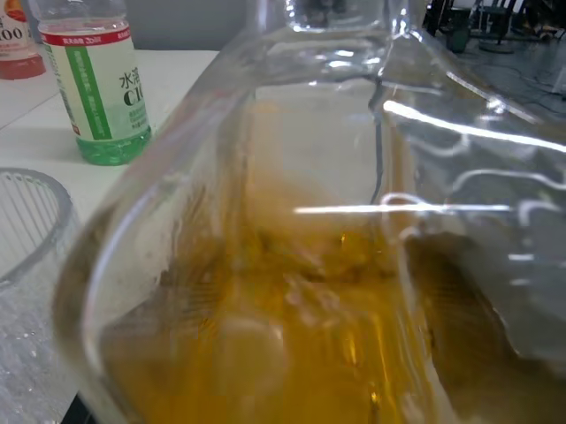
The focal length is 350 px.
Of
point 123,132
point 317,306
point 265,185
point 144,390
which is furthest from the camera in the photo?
point 123,132

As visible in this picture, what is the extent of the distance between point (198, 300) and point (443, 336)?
0.222 feet

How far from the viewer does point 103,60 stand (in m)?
0.253

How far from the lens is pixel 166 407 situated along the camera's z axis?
2.89 inches

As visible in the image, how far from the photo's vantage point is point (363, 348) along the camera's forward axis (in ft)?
0.278

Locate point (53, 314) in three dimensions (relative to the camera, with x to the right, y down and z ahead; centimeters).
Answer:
(-7.9, 3.6, 11.8)

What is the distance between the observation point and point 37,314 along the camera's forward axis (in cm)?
8.2

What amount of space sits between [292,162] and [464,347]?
3.36 inches

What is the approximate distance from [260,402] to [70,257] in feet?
0.218

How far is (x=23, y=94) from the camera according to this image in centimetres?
42.6

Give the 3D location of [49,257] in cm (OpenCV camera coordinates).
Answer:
(-5.5, 1.1, 8.2)

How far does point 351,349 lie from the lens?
85 millimetres

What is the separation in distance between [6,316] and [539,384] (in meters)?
0.124

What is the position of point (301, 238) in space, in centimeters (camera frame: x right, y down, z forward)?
(0.6, 0.8, 10.8)

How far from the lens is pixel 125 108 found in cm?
28.0

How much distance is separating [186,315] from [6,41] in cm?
54.5

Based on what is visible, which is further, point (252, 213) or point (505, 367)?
point (252, 213)

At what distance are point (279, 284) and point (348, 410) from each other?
0.036 metres

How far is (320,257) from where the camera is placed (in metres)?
0.104

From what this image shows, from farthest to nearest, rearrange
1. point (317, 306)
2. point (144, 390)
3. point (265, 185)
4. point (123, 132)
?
point (123, 132), point (265, 185), point (317, 306), point (144, 390)

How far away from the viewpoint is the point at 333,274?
10.1 cm

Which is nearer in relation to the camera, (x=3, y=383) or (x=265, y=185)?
(x=3, y=383)

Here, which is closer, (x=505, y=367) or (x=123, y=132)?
(x=505, y=367)
